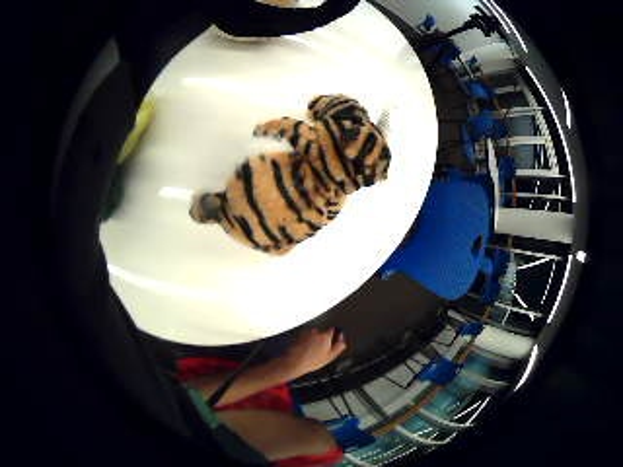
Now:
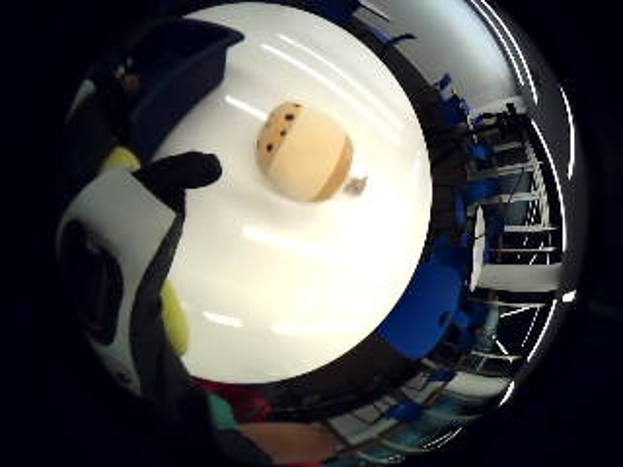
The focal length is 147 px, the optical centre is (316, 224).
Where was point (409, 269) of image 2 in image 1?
[428, 157]
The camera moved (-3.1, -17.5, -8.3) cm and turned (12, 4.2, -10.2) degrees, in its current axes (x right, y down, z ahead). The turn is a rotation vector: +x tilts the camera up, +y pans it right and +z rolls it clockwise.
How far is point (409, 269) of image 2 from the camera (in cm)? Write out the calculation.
Match in image 1: (428, 157)
Lens distortion: too large to triangulate
Estimated depth ~ 36.7 cm
